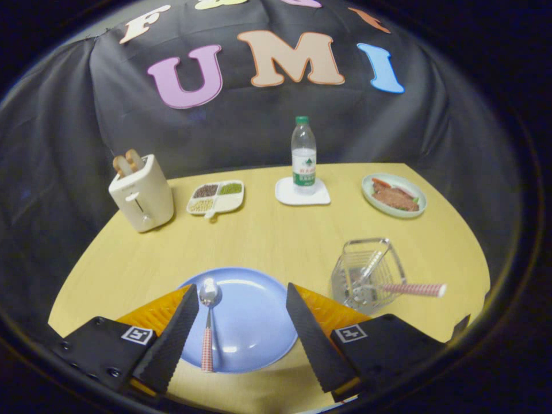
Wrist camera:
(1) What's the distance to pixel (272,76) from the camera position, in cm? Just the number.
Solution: 48.2
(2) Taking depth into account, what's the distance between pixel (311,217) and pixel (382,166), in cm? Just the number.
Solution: 45.8
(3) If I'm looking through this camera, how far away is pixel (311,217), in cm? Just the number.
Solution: 44.0
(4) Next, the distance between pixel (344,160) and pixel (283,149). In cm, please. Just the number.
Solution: 24.8
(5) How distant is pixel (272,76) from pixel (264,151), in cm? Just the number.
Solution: 32.9
